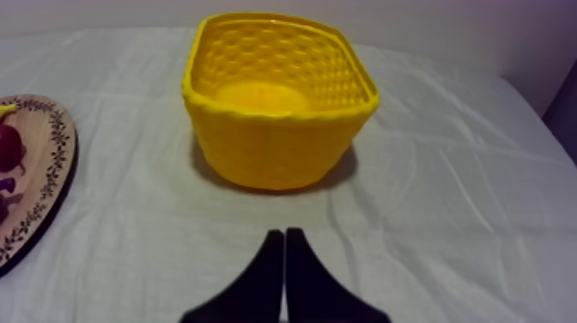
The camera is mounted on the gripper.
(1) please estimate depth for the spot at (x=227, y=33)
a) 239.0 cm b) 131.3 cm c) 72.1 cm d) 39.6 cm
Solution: d
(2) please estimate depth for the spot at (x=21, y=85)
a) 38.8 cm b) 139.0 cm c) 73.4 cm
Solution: a
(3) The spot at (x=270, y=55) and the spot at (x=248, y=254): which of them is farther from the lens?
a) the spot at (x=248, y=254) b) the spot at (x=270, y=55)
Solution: b
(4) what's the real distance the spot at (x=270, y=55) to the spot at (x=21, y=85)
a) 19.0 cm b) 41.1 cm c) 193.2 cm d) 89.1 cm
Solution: b
